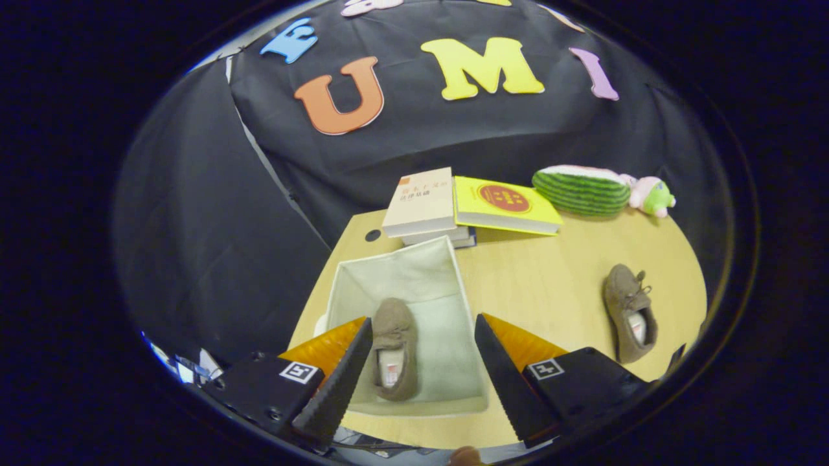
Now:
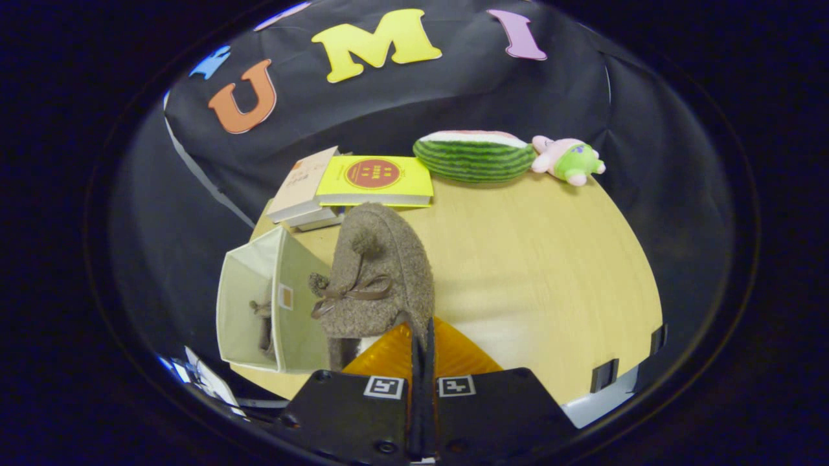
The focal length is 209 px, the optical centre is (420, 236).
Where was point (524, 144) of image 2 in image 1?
[623, 182]
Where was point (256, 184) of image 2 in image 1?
[337, 194]
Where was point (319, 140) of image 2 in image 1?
[426, 158]
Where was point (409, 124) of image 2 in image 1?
[513, 154]
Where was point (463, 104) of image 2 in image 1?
[562, 140]
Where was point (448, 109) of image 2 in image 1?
[551, 144]
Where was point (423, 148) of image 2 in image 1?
[550, 179]
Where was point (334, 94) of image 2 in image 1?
[445, 112]
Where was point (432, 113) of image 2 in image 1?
[535, 146]
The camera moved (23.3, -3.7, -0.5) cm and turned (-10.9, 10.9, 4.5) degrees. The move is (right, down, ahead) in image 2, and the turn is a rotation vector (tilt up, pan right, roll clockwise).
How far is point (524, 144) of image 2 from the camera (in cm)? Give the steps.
Same point in image 1: (623, 182)
Lens distortion: too large to triangulate
Depth by eye ≈ 38.6 cm
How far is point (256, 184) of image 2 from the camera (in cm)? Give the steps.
Same point in image 1: (337, 194)
Lens distortion: too large to triangulate
Depth by eye ≈ 71.3 cm
